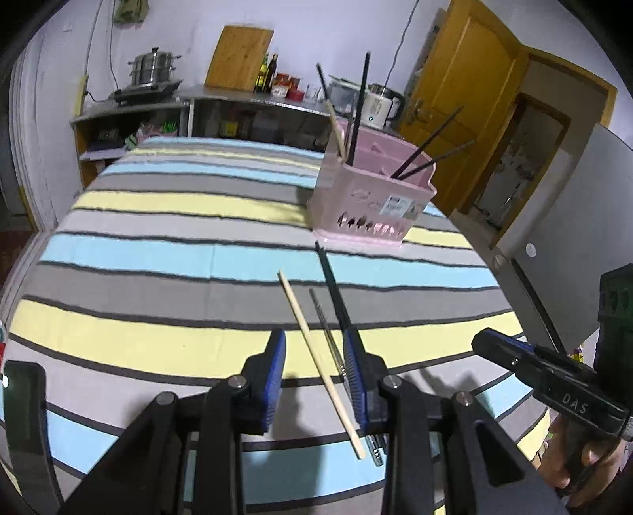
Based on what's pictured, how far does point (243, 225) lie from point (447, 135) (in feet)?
5.17

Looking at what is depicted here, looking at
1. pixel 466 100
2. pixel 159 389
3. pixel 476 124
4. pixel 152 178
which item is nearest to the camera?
pixel 159 389

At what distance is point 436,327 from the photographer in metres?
0.26

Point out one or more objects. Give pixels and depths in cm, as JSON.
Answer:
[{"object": "pink utensil holder", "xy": [372, 198], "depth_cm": 28.2}, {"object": "orange door", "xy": [467, 99], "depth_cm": 101.3}, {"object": "striped tablecloth", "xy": [166, 254], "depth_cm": 22.7}, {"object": "counter", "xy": [237, 99], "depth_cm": 86.4}]

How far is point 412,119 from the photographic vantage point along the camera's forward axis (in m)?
1.14

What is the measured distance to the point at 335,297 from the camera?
0.25m

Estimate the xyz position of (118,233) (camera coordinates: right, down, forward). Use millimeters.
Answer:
(-234, -46, 220)

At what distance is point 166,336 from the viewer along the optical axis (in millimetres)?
173

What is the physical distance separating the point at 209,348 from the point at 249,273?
90 millimetres

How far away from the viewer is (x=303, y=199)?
0.37m

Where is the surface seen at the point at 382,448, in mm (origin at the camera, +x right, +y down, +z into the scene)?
(58, 147, 158)

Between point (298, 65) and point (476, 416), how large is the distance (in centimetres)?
166.1

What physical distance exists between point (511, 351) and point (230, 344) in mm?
215

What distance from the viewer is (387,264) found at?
315 millimetres

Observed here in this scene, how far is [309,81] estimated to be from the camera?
117.0cm

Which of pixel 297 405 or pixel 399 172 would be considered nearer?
pixel 297 405

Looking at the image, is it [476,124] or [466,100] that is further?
[476,124]

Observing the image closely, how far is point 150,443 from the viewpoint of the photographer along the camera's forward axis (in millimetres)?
43
